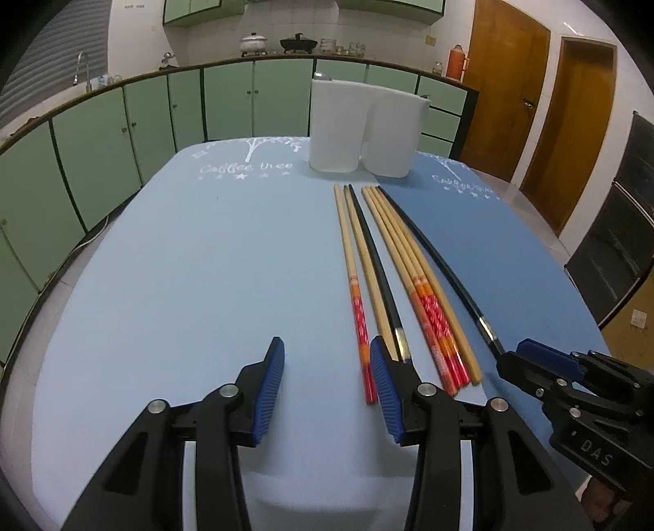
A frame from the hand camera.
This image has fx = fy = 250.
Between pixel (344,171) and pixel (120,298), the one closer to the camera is pixel (120,298).
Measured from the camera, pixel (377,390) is 10.1 cm away.
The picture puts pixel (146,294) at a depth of 15.4 cm.
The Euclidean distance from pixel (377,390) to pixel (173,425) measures 8.4 cm.
